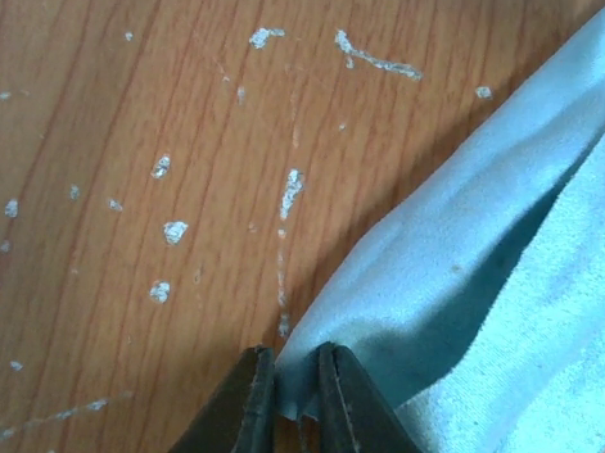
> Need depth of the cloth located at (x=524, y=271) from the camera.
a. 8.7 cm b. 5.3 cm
a
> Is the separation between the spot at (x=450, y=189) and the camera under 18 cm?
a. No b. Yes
b
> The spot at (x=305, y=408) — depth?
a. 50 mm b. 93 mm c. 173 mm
b
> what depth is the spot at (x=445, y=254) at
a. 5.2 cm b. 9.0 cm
b
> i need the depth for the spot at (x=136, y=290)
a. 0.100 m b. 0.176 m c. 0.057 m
a
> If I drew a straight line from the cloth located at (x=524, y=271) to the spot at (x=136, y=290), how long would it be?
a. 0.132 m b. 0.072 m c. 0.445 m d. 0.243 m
b
